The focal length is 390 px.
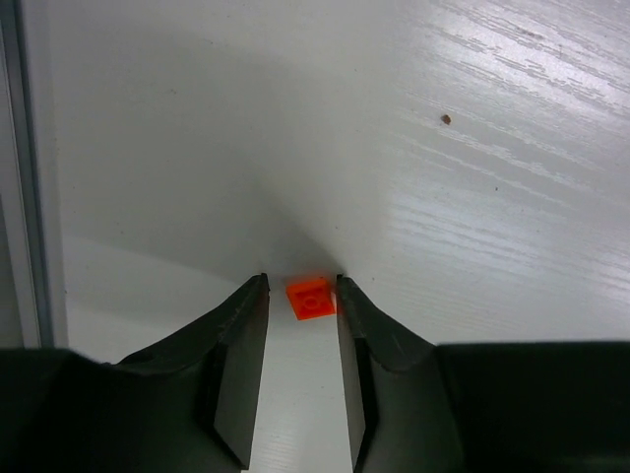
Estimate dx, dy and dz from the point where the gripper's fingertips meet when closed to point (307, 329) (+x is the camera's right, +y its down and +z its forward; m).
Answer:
(0.002, 0.020, 0.013)

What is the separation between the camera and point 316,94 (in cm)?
11.1

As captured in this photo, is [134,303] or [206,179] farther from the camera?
[134,303]

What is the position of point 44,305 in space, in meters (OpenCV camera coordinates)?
(-0.115, 0.029, 0.161)

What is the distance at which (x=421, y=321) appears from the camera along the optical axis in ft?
0.519

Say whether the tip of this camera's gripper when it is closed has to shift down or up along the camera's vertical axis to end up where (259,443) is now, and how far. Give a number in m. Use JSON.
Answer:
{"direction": "down", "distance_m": 0.096}

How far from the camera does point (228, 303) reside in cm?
11.2

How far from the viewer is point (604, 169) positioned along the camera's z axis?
121mm

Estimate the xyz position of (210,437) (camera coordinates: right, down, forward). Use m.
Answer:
(-0.019, 0.036, 0.068)

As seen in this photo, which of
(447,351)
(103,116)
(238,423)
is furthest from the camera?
(103,116)

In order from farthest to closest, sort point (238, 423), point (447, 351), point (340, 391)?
point (340, 391)
point (238, 423)
point (447, 351)

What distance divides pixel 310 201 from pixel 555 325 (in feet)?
0.375

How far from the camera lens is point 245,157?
0.400 ft

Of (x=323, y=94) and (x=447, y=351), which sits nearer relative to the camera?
(x=447, y=351)

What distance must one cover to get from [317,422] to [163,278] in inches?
4.33

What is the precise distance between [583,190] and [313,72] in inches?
3.73

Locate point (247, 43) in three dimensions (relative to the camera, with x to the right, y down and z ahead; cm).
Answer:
(-1.9, -5.3, 10.4)

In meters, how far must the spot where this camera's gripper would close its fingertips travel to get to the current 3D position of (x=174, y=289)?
0.050

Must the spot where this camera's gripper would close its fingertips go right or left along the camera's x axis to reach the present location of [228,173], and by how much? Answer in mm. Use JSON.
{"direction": "left", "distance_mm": 22}

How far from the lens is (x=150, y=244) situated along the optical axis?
141 millimetres

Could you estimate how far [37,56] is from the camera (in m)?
0.107

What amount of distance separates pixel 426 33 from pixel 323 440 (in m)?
0.196

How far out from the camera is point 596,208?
12.8 centimetres

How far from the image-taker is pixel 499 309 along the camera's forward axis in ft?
0.503

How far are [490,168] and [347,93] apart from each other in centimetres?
5.1

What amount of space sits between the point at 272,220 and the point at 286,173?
0.018 meters

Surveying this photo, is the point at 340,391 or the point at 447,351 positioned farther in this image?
the point at 340,391
